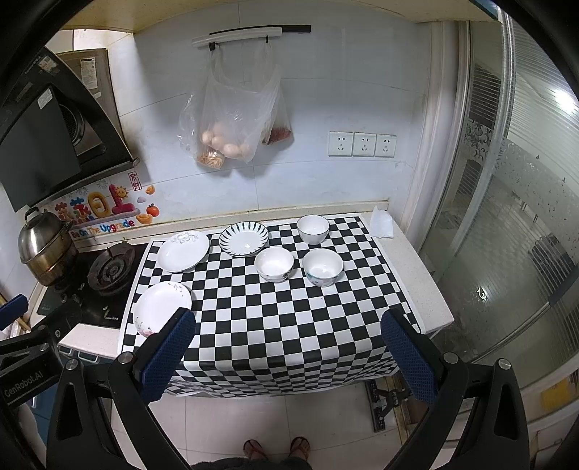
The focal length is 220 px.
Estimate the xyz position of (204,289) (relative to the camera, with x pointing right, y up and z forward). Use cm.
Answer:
(-24.9, -12.9, 62.6)

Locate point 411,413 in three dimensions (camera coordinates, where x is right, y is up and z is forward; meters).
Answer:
(0.634, -0.854, 0.761)

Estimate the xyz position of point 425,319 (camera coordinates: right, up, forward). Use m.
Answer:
(0.378, -0.204, 0.505)

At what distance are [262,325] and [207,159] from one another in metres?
0.516

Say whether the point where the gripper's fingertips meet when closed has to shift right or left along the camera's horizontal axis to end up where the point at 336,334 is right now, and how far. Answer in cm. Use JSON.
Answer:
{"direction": "right", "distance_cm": 11.7}

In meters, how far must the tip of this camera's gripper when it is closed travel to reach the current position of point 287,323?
0.441

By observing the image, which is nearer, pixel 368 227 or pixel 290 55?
pixel 290 55

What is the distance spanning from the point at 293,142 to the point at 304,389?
33.27 inches

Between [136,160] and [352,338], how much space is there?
832mm

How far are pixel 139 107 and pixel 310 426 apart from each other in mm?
1540

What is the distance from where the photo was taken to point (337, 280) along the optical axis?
0.634 metres

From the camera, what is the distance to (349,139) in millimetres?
666

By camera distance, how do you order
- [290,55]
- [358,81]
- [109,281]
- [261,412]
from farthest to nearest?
[261,412], [109,281], [358,81], [290,55]

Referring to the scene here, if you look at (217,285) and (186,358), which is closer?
(186,358)

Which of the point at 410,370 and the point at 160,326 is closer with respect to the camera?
the point at 410,370

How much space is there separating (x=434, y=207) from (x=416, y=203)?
0.227 feet

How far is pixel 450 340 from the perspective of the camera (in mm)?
595

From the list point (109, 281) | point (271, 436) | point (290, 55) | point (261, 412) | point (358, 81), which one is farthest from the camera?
point (261, 412)

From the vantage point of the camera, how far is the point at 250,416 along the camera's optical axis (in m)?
0.910

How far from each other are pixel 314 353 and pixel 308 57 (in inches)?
31.27

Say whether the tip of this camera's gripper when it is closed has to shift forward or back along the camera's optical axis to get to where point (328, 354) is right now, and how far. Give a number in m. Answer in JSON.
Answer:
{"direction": "forward", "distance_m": 0.341}

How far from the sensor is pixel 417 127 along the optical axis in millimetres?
625

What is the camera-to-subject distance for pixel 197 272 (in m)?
0.672

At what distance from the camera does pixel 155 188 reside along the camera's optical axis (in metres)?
0.706

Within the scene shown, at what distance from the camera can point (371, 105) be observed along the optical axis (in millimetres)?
583

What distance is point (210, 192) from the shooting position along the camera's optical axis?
76.0 centimetres

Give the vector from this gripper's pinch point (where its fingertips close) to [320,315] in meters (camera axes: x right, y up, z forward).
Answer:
(0.083, -0.142, 0.422)
